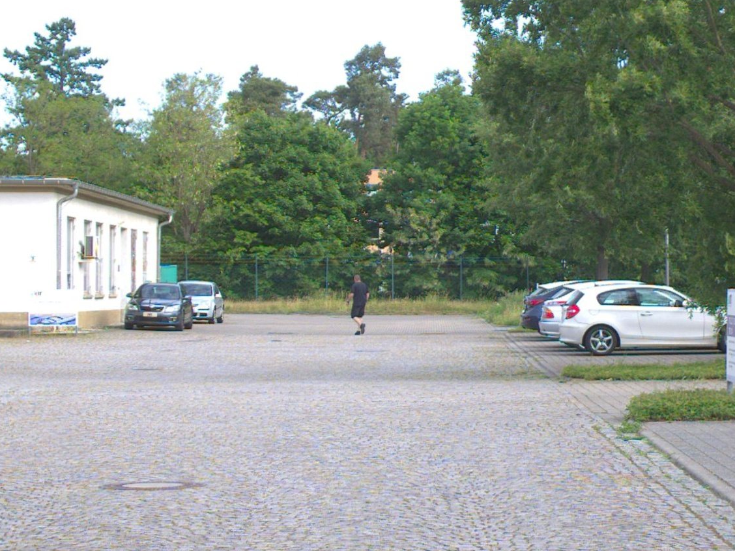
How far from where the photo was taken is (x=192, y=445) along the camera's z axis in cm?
2121

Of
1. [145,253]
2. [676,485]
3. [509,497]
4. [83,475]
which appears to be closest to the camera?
[509,497]

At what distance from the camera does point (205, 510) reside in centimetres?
1501

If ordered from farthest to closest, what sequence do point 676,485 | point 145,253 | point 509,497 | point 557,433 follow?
point 145,253 > point 557,433 > point 676,485 > point 509,497

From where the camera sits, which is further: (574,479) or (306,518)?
(574,479)

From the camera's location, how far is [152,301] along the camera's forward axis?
222 feet

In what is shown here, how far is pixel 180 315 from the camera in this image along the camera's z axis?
67574mm

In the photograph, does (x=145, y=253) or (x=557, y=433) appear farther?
(x=145, y=253)

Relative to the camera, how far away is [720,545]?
12801 millimetres

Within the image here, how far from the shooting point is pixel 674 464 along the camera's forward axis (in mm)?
18398

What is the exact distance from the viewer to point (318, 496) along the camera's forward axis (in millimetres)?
16005

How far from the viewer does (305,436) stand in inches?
860

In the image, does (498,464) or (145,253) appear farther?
(145,253)

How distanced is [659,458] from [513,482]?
253 cm

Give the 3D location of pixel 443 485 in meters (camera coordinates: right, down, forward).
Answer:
(0.56, 1.55, 16.57)

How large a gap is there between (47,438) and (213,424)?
2.36 m

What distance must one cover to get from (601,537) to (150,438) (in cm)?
953

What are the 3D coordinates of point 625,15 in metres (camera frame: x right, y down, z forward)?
(3.78, -3.78, 32.65)

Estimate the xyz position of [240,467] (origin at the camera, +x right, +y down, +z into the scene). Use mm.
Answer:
(-1056, 1587, 18609)

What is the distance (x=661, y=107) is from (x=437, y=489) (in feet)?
52.3

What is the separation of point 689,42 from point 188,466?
584 inches

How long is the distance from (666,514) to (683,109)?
19284 millimetres

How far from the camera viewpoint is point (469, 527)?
1374 centimetres
